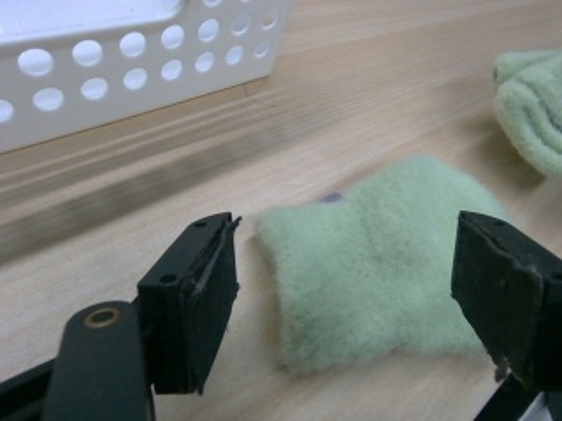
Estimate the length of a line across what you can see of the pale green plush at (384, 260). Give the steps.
Actual size: about 6.8 cm
Opposite edges: (375, 174), (395, 350)
Apparent size = sqrt((395 - 375)^2 + (350 - 174)^2) = 177 px
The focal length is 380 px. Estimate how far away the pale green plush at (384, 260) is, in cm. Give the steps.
Distance from the camera = focal length * actual size / apparent size = 380 * 6.8 / 177 = 14.6 cm
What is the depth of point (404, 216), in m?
0.144
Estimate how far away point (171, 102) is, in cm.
16.5
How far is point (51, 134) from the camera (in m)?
0.139
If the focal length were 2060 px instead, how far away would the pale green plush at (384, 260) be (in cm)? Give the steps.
Distance from the camera = focal length * actual size / apparent size = 2060 * 6.8 / 177 = 79.1 cm
